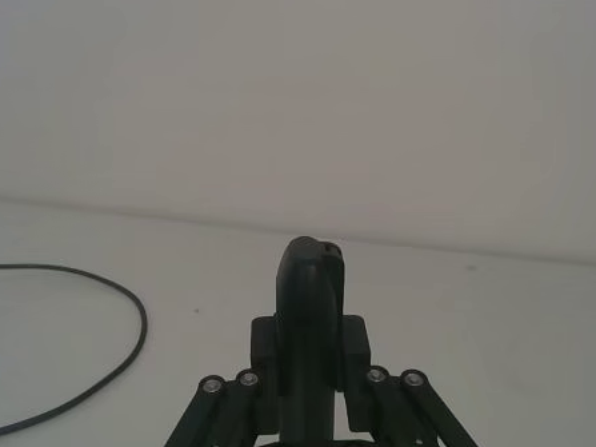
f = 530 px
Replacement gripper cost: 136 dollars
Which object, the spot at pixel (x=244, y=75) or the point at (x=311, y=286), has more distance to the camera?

The spot at pixel (x=244, y=75)

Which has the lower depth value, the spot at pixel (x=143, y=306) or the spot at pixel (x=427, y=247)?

The spot at pixel (x=143, y=306)

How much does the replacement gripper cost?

The replacement gripper costs 136 dollars.

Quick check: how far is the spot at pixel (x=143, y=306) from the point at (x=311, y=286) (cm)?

32.0 cm

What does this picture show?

A black robot gripper is held over a plain white surface, with a dark cable curving in from the left.

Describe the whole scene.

A black gripper with visible screws reaches up from the bottom of the view over a pale, mostly bare surface. A dark cable loops in at the left, and a plain light wall fills the background.

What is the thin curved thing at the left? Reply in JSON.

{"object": "dark cable"}

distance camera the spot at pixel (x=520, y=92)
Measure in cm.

48.8 cm

